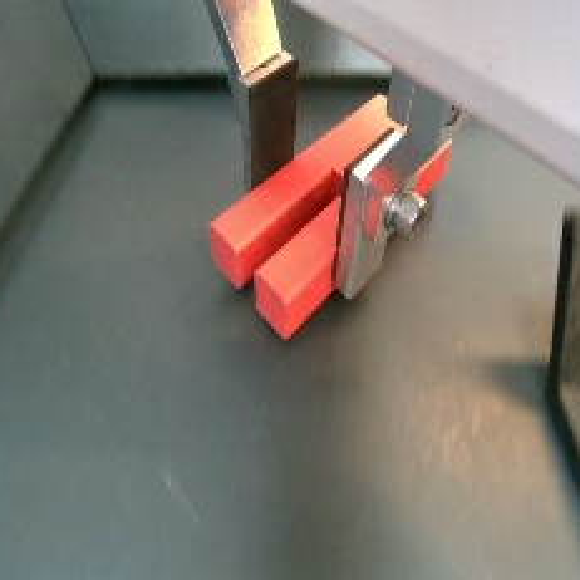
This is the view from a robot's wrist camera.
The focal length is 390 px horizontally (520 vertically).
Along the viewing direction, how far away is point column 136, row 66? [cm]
22.6 centimetres
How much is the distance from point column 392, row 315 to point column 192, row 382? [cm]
7.4 centimetres
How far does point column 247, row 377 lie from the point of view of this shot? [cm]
13.1 centimetres
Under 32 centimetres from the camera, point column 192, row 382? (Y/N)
Y
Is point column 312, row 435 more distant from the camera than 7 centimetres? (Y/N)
Y
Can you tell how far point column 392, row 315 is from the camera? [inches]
5.7 inches
